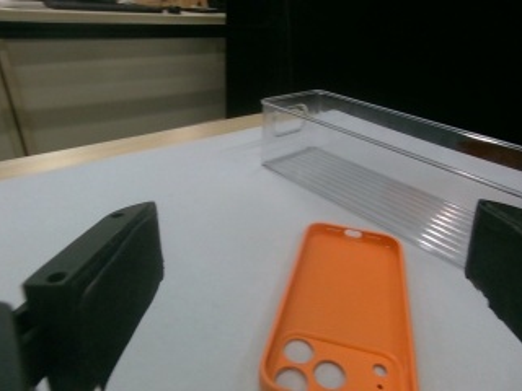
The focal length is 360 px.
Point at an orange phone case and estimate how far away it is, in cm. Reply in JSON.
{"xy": [340, 344], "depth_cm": 19.9}
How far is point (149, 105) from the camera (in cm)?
157.3
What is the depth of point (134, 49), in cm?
142.6
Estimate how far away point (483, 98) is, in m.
0.834
